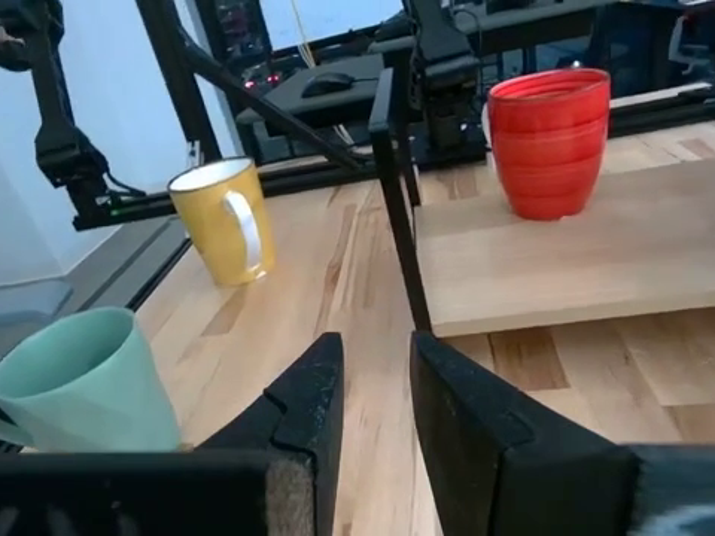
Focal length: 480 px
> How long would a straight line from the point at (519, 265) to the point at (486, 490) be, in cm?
approx 31 centimeters
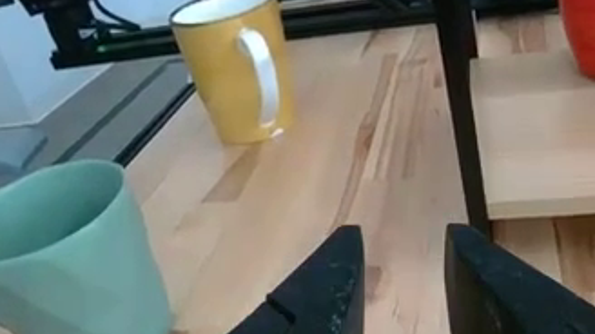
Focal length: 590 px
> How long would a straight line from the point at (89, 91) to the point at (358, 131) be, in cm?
approx 298 centimeters
